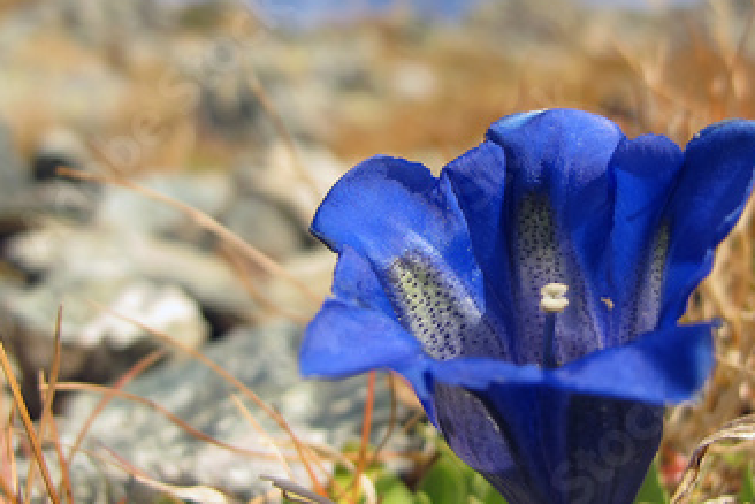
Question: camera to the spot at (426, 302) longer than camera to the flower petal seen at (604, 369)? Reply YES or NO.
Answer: YES

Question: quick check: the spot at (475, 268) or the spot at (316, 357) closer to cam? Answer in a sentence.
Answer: The spot at (316, 357) sits closer.

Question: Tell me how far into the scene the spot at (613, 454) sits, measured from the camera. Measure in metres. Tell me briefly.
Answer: Depth: 0.130 m.

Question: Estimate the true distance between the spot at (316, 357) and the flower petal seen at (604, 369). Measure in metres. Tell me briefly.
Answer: About 0.027 m, straight-line.

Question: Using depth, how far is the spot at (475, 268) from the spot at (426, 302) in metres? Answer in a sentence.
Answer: I'd say 0.010 m.

